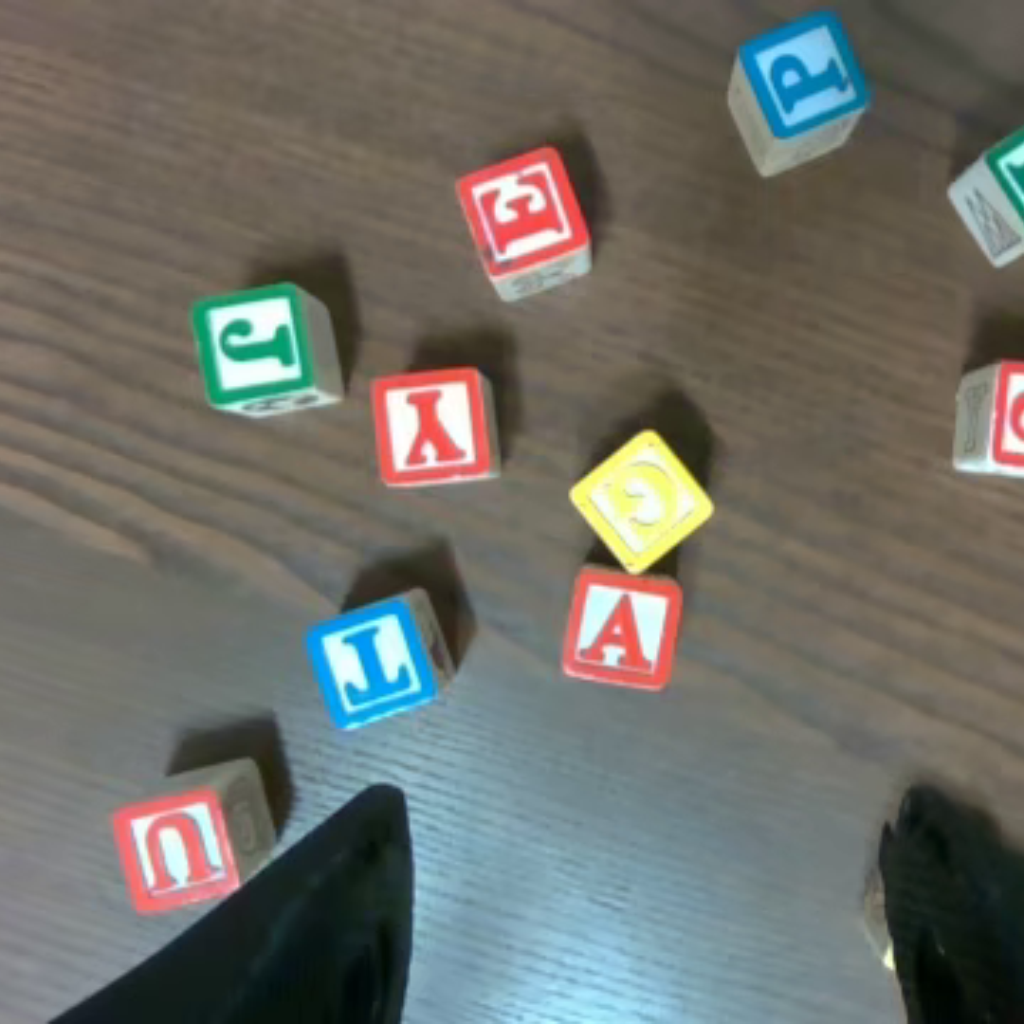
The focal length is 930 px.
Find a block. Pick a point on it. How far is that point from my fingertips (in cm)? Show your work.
Where the fingertips would meet: at (634, 840), depth: about 9.5 cm
Block: at (797, 95), depth: about 25.8 cm
Ahead = object depth - fingertip depth = 25.8 - 9.5 = 16.3 cm
Right of the fingertips: about 4.4 cm
Down from the fingertips: about -15.1 cm
Total distance = sqrt(ahead^2 + right^2 + down^2) = sqrt(16.3^2 + 4.4^2 + (-15.1)^2) = 22.7 cm
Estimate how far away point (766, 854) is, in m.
0.29
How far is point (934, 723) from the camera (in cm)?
29.4
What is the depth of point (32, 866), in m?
0.28
